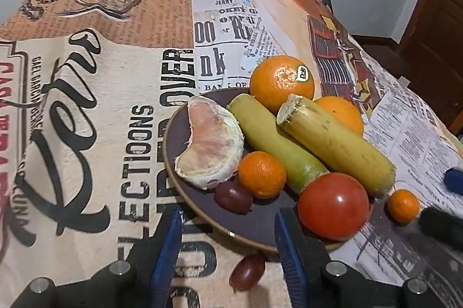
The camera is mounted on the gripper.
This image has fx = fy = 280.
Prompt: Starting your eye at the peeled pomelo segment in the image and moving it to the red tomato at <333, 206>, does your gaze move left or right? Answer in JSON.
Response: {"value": "right"}

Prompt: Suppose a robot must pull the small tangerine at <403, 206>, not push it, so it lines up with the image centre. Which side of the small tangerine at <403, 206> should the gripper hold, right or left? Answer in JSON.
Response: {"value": "left"}

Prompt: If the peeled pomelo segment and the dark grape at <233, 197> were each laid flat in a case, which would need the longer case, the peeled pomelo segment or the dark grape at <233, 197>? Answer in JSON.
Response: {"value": "the peeled pomelo segment"}

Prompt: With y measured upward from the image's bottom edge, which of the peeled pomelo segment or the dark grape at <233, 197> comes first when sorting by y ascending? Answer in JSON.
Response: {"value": "the dark grape"}

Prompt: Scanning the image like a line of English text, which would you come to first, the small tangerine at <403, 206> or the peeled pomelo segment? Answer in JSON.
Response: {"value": "the peeled pomelo segment"}

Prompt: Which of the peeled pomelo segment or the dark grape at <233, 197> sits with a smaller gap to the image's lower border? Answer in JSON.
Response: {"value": "the dark grape"}

